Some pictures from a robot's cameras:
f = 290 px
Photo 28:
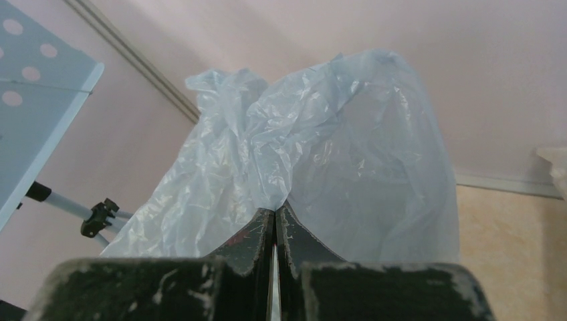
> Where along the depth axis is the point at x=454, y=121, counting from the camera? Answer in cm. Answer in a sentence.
Its depth is about 47.0 cm.
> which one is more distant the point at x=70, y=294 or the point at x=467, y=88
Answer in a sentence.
The point at x=467, y=88, it's more distant.
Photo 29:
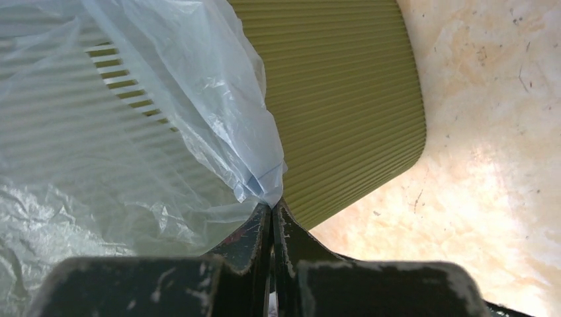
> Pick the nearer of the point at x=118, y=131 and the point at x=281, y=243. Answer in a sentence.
The point at x=281, y=243 sits closer.
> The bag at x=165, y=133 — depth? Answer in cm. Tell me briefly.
Maybe 20.3 cm.
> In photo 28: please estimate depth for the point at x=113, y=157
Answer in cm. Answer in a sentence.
I'd say 72.1 cm.
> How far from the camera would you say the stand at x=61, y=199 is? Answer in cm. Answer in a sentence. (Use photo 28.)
That's 45.7 cm.
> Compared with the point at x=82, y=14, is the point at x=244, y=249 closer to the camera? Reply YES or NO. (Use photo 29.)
YES
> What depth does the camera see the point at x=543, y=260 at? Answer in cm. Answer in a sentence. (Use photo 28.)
The camera is 42.1 cm from the point at x=543, y=260.
